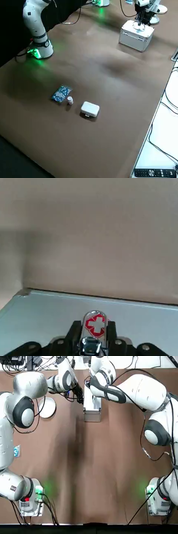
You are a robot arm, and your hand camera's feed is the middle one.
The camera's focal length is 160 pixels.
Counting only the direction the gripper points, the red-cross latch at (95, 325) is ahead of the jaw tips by 0.009 meters.
